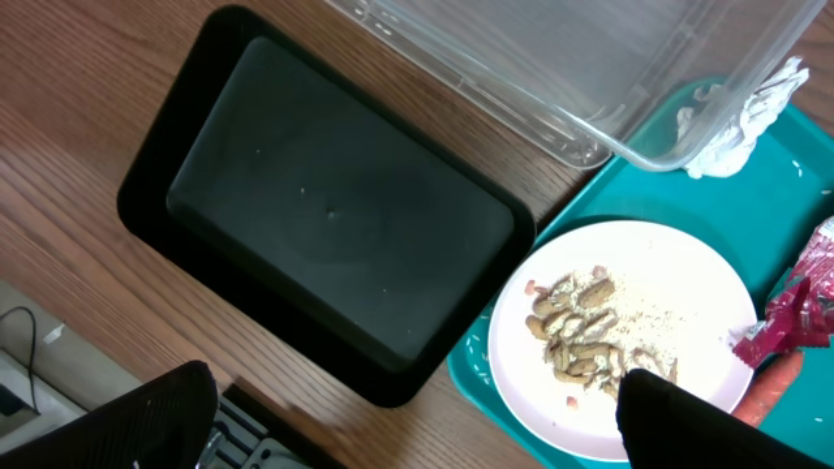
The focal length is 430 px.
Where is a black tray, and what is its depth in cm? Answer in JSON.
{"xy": [291, 193], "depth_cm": 33.7}
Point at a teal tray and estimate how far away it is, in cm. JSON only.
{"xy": [753, 213], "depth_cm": 29.9}
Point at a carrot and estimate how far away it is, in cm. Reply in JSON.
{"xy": [769, 386], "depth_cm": 30.1}
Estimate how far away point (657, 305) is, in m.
0.308
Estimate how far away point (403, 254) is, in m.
0.334
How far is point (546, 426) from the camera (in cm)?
33.3
